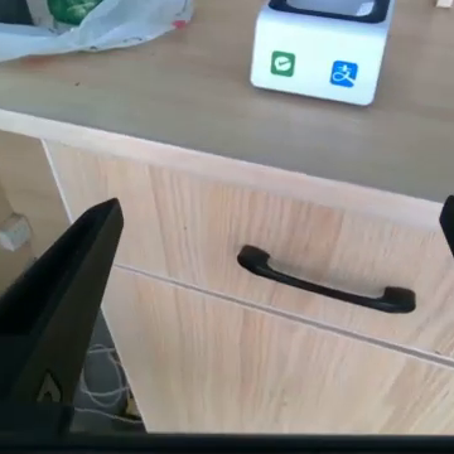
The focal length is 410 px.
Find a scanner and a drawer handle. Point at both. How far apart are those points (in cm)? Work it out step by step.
Scanner: at (319, 52), depth ≈ 27.7 cm
Drawer handle: at (325, 280), depth ≈ 29.3 cm
Difference in the image plane ≈ 15.6 cm
Depth difference = 29.3 - 27.7 = 1.6 cm
Straight-line distance = √(difference in the image plane² + depth difference²) = √(15.6² + 1.6²) = 15.7 cm
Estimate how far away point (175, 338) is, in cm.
41.6
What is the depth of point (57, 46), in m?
0.31
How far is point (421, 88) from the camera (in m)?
0.33
